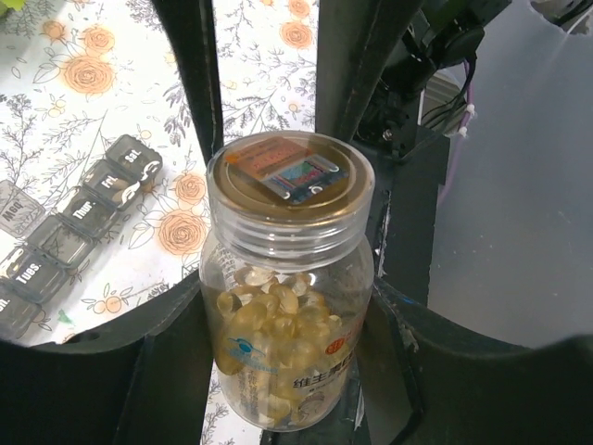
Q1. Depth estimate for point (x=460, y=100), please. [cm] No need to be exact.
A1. About 44 cm

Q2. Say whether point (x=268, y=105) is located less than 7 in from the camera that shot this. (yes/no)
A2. No

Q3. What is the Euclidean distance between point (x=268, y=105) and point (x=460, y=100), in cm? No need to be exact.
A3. About 24 cm

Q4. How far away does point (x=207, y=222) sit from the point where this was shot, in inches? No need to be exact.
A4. About 13 in

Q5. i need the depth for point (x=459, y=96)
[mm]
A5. About 428 mm

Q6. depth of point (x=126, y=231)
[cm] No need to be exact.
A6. About 30 cm

